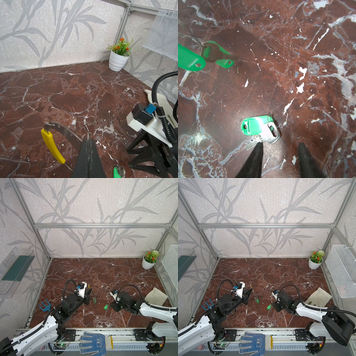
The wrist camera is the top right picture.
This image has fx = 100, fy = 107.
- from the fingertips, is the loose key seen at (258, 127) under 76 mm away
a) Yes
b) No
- a
